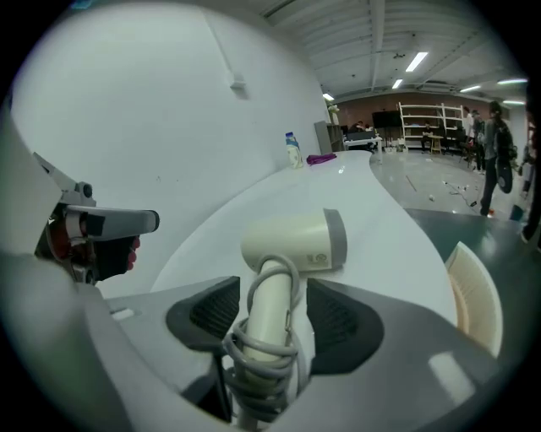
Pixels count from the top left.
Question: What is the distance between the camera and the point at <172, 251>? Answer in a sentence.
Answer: The point at <172, 251> has a depth from the camera of 39 centimetres.

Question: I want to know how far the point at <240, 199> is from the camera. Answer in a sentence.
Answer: The point at <240, 199> sits 52 centimetres from the camera.

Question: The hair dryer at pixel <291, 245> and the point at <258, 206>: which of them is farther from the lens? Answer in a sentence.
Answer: Comparing the point at <258, 206> and the hair dryer at pixel <291, 245>, the more distant object is the point at <258, 206>.

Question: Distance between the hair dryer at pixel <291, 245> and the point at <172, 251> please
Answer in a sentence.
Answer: From the hair dryer at pixel <291, 245> to the point at <172, 251> it is 48 centimetres.

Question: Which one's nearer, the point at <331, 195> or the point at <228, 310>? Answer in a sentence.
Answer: In this photo, of the point at <331, 195> and the point at <228, 310>, the one closer to the camera is the point at <228, 310>.

